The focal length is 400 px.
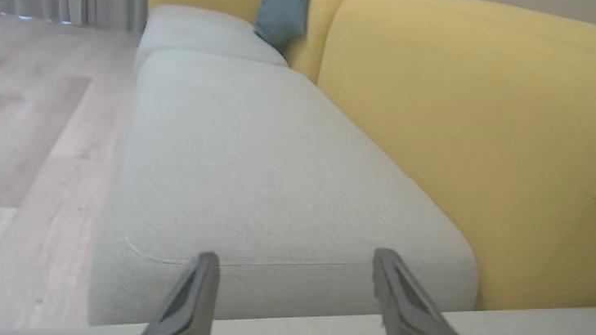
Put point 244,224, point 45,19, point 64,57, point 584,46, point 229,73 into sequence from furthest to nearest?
point 45,19 → point 64,57 → point 229,73 → point 584,46 → point 244,224

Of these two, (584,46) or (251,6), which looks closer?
(584,46)

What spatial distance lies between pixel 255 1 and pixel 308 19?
100.8 cm

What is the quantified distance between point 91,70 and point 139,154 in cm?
178.3

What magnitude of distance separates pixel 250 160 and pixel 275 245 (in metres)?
0.20

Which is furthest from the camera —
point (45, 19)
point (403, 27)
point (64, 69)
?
point (45, 19)

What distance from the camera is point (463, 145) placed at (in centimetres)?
75.0

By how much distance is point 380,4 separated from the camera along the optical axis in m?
1.18

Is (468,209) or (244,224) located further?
(468,209)

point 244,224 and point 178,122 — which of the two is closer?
point 244,224

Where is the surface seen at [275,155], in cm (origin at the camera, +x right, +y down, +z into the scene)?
(-3.7, -1.9, 69.6)

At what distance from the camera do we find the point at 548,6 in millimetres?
1007

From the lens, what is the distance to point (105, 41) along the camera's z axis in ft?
9.31

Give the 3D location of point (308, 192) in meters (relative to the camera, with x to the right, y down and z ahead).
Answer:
(0.017, 0.039, 0.610)

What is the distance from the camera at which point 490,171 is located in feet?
2.23

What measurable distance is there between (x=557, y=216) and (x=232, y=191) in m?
0.46

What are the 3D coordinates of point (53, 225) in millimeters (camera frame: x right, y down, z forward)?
(-606, 141, 967)

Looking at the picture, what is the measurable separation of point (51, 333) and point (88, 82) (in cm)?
194.0

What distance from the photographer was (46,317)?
28.06 inches

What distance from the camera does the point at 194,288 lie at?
87 millimetres

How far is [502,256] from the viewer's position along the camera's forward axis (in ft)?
2.07

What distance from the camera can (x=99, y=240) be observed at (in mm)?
511

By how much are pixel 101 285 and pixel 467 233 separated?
59.1cm
